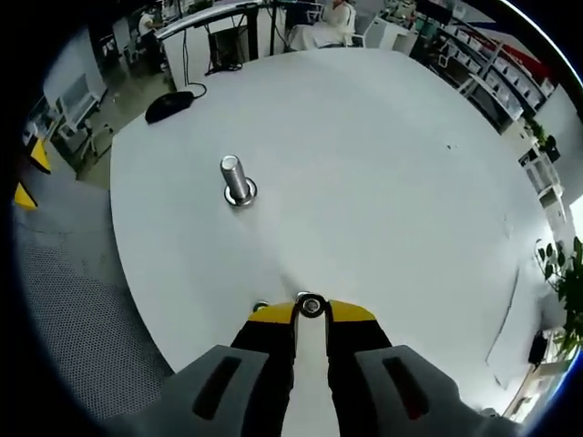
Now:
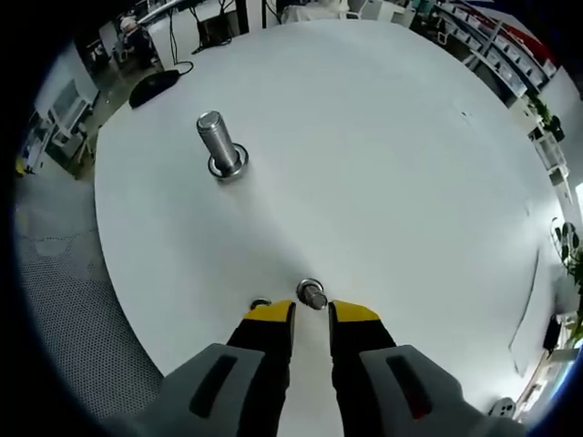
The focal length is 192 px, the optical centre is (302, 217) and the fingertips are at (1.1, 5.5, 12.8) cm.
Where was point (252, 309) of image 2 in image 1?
[255, 311]
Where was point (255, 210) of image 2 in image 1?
[262, 233]
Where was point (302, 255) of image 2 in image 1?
[300, 271]
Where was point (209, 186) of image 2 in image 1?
[222, 210]
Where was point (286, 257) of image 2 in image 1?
[286, 272]
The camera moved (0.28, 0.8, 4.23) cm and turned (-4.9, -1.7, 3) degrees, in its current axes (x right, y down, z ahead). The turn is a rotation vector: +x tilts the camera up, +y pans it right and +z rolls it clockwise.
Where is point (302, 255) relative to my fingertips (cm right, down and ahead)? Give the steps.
Match in image 1: (300, 271)
Lens distortion: small
Without the rotation = (300, 271) rotated by (4.9, 1.7, -3) degrees = (308, 254)
Shift in x = 308 − 302 = 6 px, too small to triangulate
Estimated depth ≈ 14.5 cm
Right of the camera = (x − centre x) × depth ÷ focal length = (302 − 302) × 14.5 ÷ 192 = 0.0 cm
Down from the camera = (y − centre y) × depth ÷ focal length = (255 − 217) × 14.5 ÷ 192 = 2.9 cm
From the fingertips = (right, down, depth) − fingertips = (0.0, 2.9, 14.5) − (1.1, 5.5, 12.8) = (-1.1, -2.6, 1.7) cm
Between the fingers? no
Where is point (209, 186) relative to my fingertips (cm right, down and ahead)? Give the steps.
Match in image 1: (222, 210)
Lens distortion: too large to triangulate
Estimated depth ≈ 16.0 cm
Right of the camera ≈ -8.5 cm
Down from the camera ≈ -2.9 cm
From the fingertips = (right, down, depth) − fingertips = (-8.5, -2.9, 16.0) − (1.1, 5.5, 12.8) = (-9.6, -8.4, 3.2) cm
Between the fingers? no
